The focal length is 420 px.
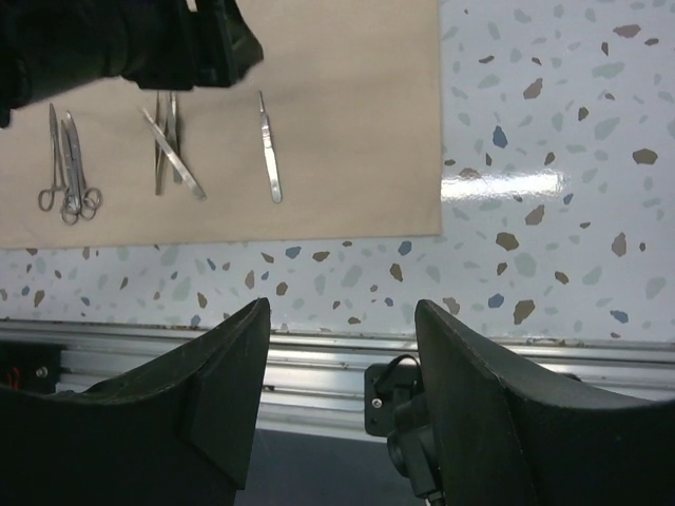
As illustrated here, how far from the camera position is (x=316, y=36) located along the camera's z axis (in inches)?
17.49

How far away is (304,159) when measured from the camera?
446mm

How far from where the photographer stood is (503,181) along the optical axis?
0.393 meters

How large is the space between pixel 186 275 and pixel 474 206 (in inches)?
13.05

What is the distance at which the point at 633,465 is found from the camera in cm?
4.3

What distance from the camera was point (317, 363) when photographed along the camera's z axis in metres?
0.440

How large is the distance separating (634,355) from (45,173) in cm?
71.0

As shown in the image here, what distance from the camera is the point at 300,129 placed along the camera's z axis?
447 mm

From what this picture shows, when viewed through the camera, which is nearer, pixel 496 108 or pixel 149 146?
pixel 496 108

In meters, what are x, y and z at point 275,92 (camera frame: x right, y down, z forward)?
(-0.077, -0.184, 0.455)

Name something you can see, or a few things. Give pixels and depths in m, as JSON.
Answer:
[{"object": "metal rail", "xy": [316, 358], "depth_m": 0.441}, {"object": "straight instrument", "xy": [270, 158], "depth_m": 0.456}]

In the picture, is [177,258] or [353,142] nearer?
[353,142]

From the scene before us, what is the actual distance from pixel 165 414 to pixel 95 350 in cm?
54.6

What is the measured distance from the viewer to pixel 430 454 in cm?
26.8

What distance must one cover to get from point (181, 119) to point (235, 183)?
4.24 inches

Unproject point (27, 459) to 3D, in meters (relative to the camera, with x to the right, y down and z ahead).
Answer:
(-0.032, 0.020, 0.041)

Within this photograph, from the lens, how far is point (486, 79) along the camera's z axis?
0.399 metres

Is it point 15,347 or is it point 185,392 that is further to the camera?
point 15,347
